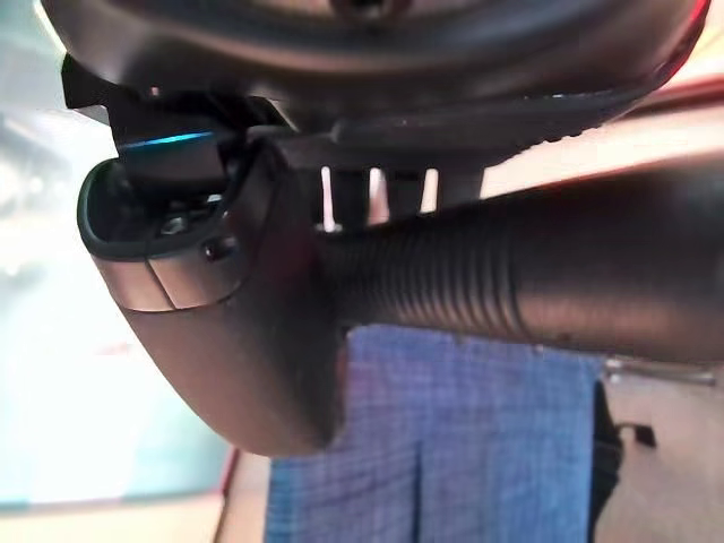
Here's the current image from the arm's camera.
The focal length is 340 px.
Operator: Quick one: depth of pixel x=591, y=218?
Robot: That's 7.7 cm.
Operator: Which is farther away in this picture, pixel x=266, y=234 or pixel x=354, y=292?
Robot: Pixel x=354, y=292 is further away.
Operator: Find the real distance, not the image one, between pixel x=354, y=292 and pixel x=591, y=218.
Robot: Best guess: 5.7 cm.
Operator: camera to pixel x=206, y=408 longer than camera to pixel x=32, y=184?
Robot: No.
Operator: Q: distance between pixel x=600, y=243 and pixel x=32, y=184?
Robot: The distance is about 120.5 cm.
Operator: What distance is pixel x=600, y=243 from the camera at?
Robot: It's roughly 7.6 cm from the lens.
